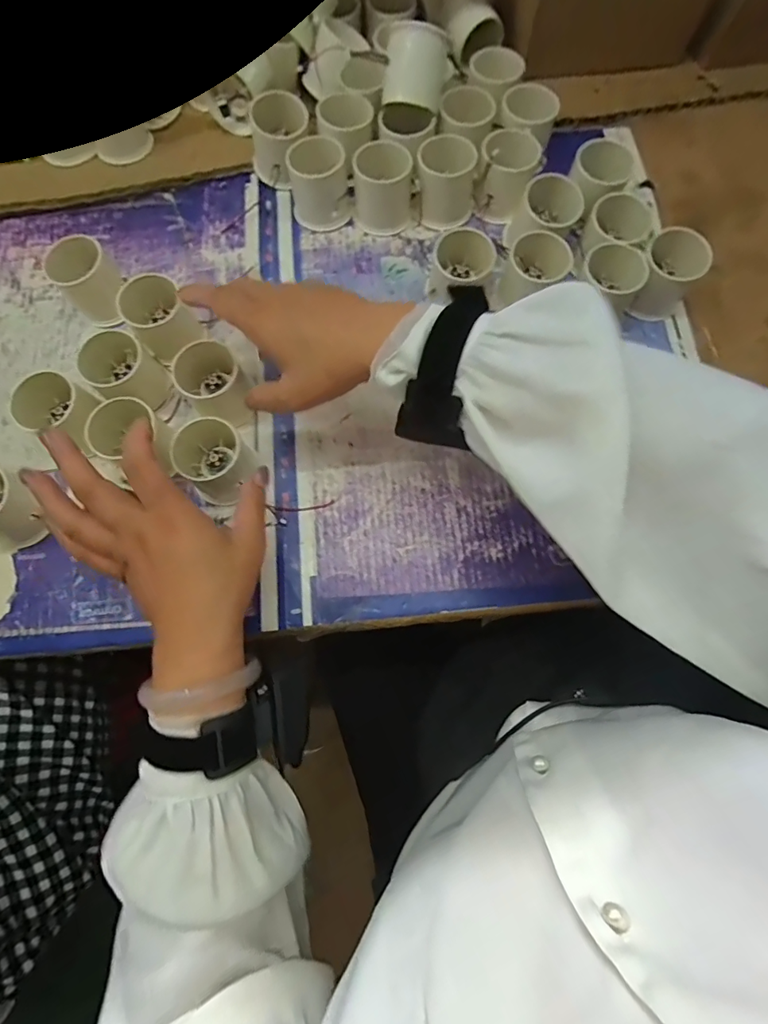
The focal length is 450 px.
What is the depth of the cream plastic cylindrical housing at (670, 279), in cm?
39.7
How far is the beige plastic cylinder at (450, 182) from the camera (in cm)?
41.5
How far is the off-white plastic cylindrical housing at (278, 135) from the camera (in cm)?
42.4
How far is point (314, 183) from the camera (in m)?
0.39
